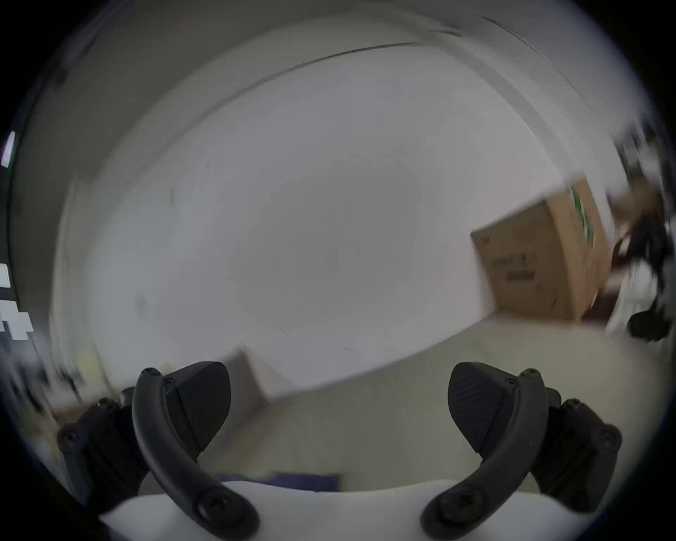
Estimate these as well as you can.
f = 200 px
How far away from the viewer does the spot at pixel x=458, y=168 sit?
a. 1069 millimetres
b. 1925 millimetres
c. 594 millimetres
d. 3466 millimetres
a
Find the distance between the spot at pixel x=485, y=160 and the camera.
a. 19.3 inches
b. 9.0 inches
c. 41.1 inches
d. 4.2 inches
c
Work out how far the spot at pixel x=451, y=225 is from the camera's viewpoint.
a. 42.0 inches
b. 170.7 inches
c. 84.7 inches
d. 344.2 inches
a
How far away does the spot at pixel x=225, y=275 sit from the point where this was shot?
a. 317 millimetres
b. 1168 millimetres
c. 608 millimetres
b
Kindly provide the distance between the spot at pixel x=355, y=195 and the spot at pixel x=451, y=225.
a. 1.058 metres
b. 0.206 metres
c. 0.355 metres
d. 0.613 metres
d
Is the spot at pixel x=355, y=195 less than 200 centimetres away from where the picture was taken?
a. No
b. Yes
b
